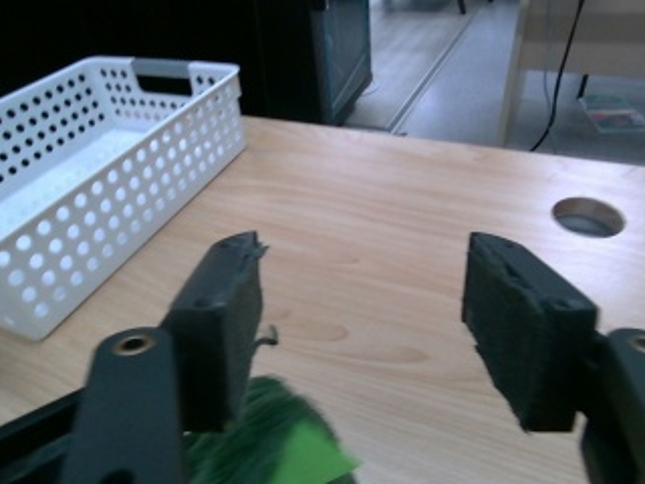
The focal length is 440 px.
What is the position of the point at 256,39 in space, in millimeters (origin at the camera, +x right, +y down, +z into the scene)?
(-198, -614, 1325)

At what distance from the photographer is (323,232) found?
352 millimetres

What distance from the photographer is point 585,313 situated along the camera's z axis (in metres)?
0.07

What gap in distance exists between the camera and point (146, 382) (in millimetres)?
60

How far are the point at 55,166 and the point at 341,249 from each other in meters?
0.35

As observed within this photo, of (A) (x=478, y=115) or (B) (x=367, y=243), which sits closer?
(B) (x=367, y=243)

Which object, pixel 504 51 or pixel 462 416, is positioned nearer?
pixel 462 416

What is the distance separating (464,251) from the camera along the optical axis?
319mm

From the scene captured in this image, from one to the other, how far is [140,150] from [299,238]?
0.14 meters

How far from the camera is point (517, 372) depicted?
0.08m

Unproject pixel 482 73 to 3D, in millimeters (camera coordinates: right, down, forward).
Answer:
(814, -854, 2205)

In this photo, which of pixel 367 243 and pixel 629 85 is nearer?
pixel 367 243

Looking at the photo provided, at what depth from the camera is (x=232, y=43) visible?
1.26 m

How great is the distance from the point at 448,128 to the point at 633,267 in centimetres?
164.9

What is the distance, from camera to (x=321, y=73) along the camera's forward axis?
1.45 metres

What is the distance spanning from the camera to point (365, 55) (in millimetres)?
2056

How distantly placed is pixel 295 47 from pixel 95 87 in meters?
0.98

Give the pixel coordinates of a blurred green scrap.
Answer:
[273, 436]
